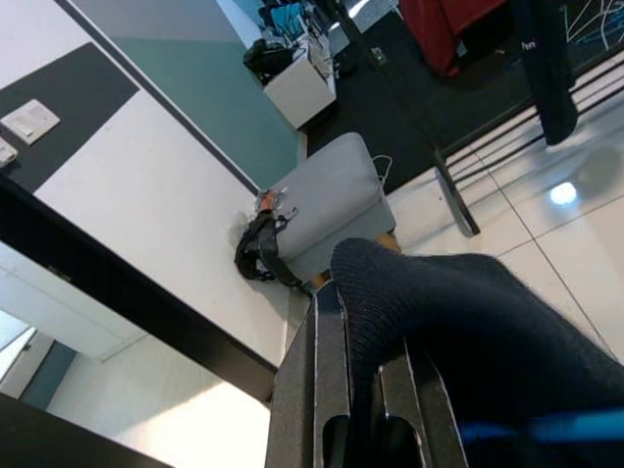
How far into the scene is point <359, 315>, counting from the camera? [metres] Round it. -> Around 0.07 m.
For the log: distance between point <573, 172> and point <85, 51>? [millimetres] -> Around 1459 mm.
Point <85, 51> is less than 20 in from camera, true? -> No.
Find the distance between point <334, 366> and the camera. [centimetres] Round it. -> Around 7 cm.
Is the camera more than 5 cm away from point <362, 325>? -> Yes.
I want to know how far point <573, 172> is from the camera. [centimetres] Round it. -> Around 113 cm.
